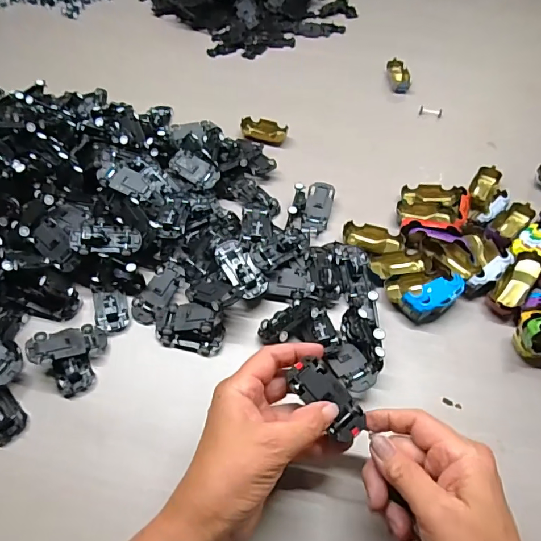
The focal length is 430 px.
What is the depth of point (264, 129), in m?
0.575
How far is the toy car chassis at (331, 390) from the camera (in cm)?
31.3
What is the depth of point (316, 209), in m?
0.492
